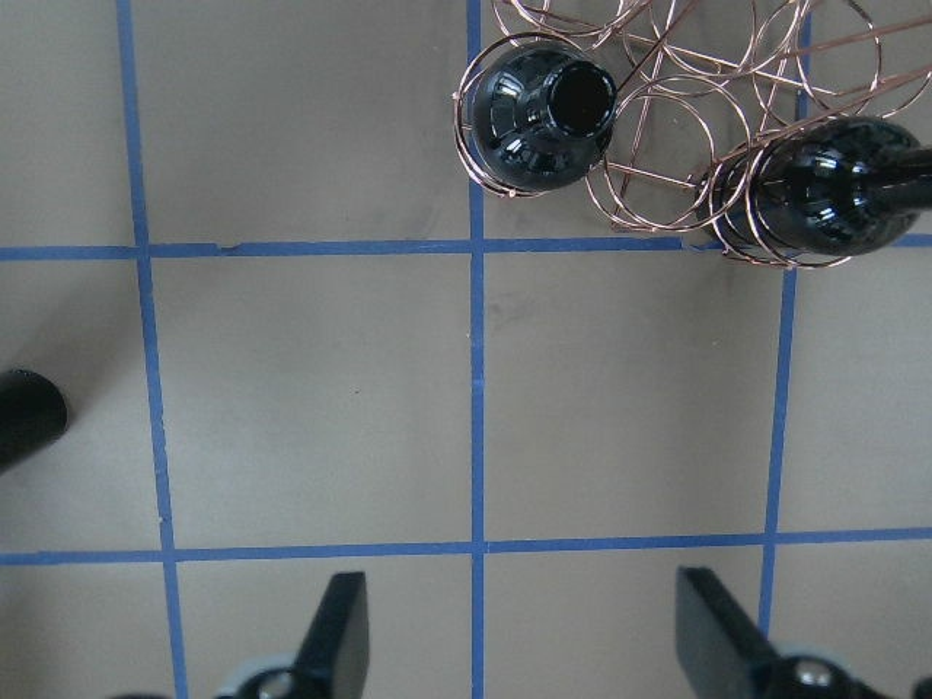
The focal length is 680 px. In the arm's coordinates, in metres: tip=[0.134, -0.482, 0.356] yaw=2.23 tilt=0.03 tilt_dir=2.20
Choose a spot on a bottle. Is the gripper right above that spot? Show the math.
Bottle: pixel (542, 109)
Where the gripper would land: (469, 373)
Gap right in the picture ~ 0.022 m
Gap up in the picture ~ 0.135 m
Picture right, in the arm's axes = (cos(yaw), sin(yaw)) = (cos(2.23), sin(2.23)) = (-0.612, 0.790)
Picture up, in the arm's axes = (-sin(yaw), cos(yaw)) = (-0.790, -0.612)
Move = gap right * picture right + gap up * picture up = 0.022 * (-0.612, 0.790) + 0.135 * (-0.790, -0.612) = (-0.120, -0.065) m
Target = tip + move = (0.134, -0.482) + (-0.120, -0.065) = (0.014, -0.547) m
Distance to move = sqrt((-0.120)**2 + (-0.065)**2) = 0.136 m
Lined up (within 0.02 m)? 0.136 >= 0.02, so no
